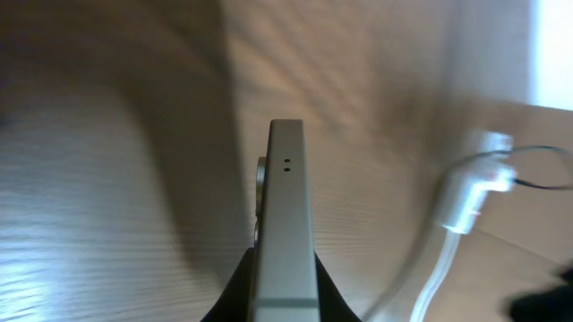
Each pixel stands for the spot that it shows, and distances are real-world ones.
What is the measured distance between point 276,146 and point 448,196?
519 mm

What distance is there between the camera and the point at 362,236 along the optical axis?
309mm

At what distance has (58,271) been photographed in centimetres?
11.1

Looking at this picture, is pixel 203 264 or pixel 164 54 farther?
pixel 203 264

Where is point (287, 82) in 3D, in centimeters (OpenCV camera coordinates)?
(-0.1, -4.4, 16.3)

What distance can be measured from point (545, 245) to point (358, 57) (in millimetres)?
933

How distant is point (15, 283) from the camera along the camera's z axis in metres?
0.103

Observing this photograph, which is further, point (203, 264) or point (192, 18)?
point (203, 264)

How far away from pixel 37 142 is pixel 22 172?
0.011m

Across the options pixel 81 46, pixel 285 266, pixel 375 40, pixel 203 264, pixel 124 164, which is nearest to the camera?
pixel 285 266

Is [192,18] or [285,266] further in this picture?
[192,18]

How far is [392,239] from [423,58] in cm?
22.8

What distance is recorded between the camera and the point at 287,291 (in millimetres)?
59

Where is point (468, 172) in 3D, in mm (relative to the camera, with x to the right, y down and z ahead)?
(346, 21, 558)

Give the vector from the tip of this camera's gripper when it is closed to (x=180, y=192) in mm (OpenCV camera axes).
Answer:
(-51, -19, 42)

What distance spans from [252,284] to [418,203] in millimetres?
397

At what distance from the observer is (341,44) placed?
18.4cm

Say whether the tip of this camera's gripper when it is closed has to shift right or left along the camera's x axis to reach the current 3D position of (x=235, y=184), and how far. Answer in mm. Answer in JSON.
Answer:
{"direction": "left", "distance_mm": 29}

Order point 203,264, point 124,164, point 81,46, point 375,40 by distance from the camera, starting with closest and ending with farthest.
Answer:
point 81,46 < point 124,164 < point 203,264 < point 375,40

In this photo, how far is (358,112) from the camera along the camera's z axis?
0.223 metres

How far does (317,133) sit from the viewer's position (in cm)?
19.7

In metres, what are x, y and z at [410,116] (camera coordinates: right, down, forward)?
(0.122, -0.045, 0.293)

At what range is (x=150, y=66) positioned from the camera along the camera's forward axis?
111 mm

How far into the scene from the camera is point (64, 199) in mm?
105

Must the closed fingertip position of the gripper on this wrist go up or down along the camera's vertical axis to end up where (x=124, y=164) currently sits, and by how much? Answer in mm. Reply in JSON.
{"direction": "up", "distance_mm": 33}

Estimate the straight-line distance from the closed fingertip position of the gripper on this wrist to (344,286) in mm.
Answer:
255

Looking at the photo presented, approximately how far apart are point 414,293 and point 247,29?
0.646 metres
